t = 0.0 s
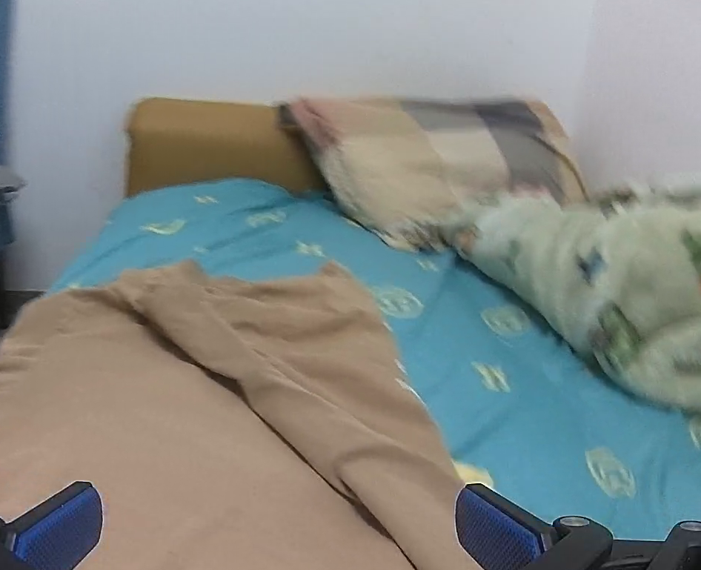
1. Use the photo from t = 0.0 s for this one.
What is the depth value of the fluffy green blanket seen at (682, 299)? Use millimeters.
Roughly 562 millimeters
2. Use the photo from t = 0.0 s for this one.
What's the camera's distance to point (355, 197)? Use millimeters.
Roughly 1002 millimeters
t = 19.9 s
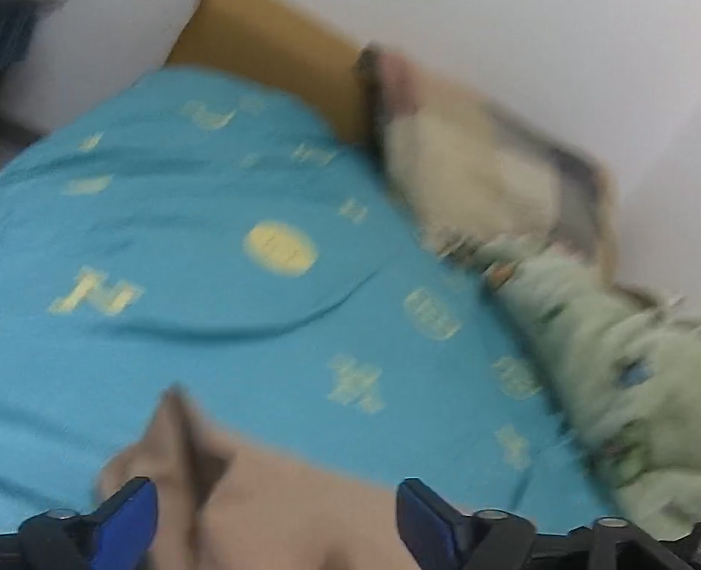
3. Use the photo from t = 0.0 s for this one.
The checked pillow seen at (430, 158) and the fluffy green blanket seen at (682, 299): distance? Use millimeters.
Roughly 609 millimeters
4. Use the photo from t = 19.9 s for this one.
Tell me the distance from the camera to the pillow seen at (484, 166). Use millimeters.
Roughly 956 millimeters
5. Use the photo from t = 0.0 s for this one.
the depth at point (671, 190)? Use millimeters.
Roughly 739 millimeters
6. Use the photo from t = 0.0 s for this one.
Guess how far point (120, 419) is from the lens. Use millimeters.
Roughly 367 millimeters
